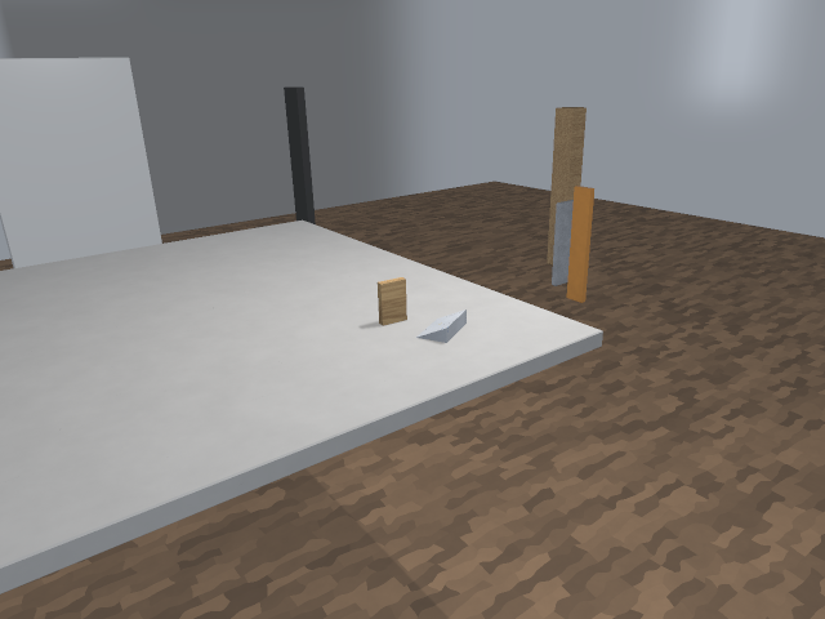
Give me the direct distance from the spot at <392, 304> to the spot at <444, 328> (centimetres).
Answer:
11.7 centimetres
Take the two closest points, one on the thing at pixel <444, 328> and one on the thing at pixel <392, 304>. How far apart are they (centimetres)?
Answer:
4.6 centimetres
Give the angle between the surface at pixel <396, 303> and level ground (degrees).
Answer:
90°
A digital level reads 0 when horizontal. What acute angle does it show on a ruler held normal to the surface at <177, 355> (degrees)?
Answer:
90°
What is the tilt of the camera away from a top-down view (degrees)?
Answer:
69°
